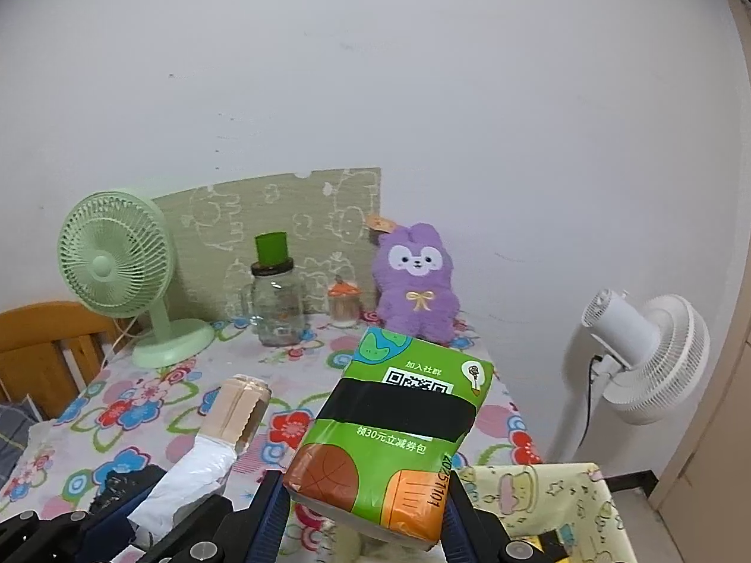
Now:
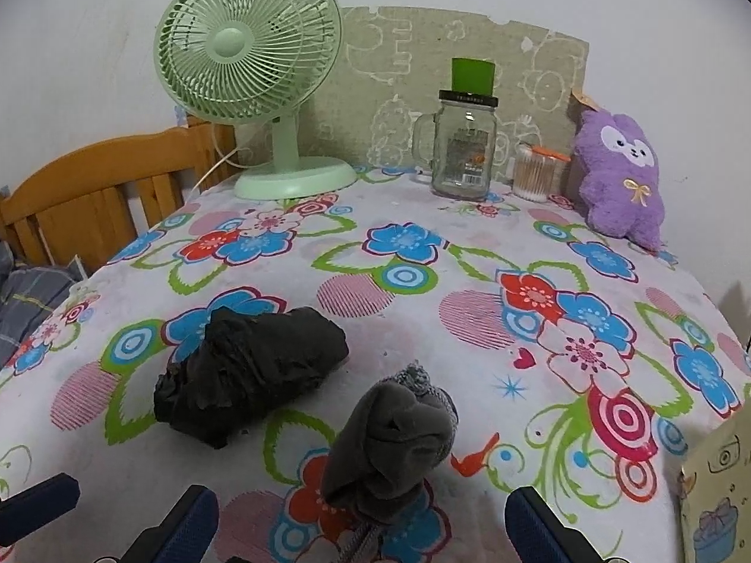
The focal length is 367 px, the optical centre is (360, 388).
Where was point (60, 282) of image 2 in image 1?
[18, 419]
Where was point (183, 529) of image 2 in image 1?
on the gripper
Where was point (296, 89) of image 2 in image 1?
[152, 292]
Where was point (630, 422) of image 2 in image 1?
hidden
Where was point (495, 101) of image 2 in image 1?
[291, 264]
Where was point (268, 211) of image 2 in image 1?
[150, 381]
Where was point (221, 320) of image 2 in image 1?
[110, 477]
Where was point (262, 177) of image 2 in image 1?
[149, 347]
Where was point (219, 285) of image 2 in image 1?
[119, 446]
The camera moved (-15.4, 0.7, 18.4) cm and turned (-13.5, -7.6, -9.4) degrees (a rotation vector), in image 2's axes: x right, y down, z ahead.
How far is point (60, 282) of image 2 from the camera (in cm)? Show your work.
In image 1: (18, 419)
Lens distortion: too large to triangulate
Estimated depth ≈ 62.3 cm
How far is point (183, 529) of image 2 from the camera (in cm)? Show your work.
In image 1: it moves with the camera, so can't triangulate
Estimated depth ≈ 8.5 cm
